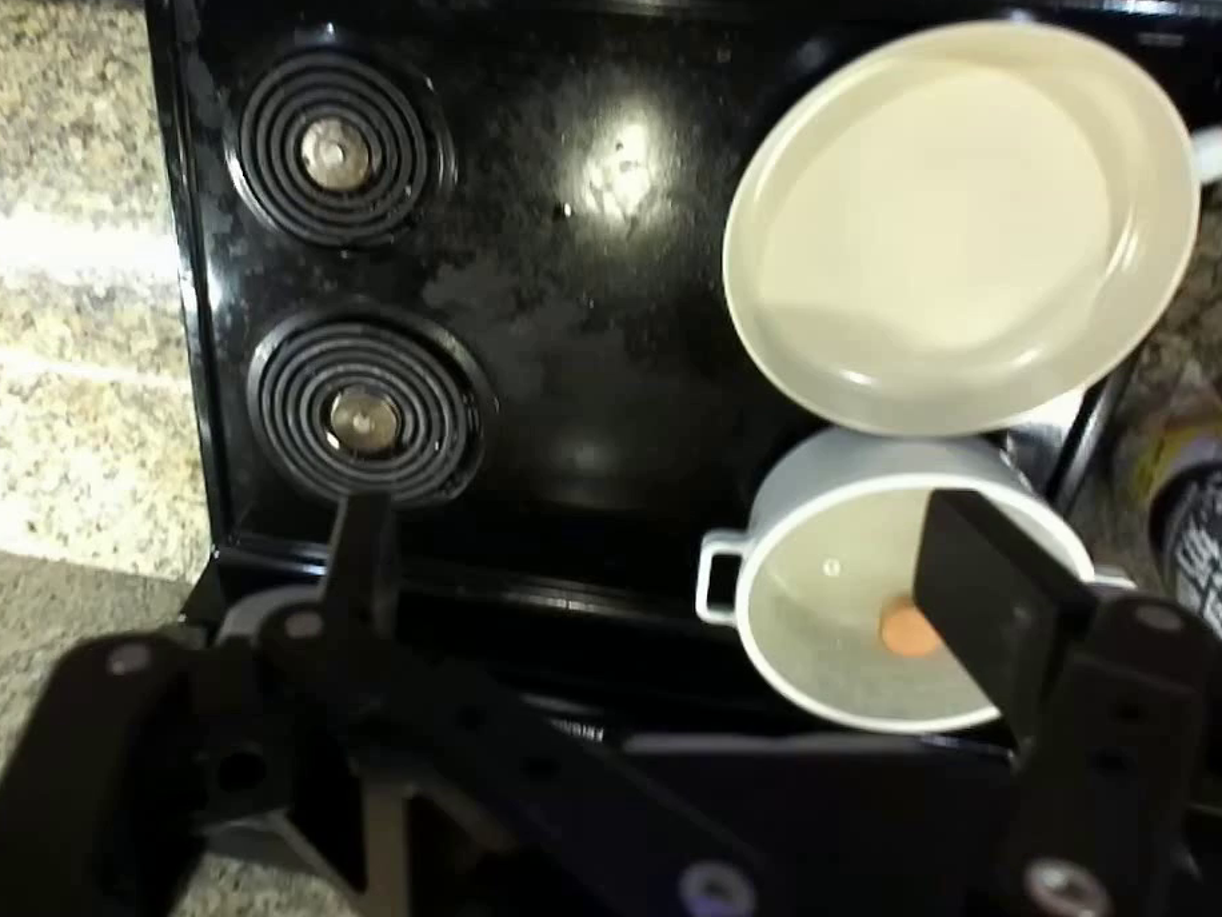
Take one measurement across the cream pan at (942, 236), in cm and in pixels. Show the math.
Actual size ~ 26.8 cm
Edge pixels: (859, 58), (1148, 333)
Size in pixels = sqrt((1148 - 859)**2 + (333 - 58)**2) = 399 px
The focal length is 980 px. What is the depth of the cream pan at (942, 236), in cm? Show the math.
Depth = focal length * actual size / size in pixels = 980 * 26.8 / 399 = 65.8 cm
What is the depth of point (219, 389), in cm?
89.4
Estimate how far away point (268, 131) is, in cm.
76.2
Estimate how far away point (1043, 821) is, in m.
0.077
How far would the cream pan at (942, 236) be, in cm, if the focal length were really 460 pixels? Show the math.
Depth = focal length * actual size / size in pixels = 460 * 26.8 / 399 = 30.9 cm
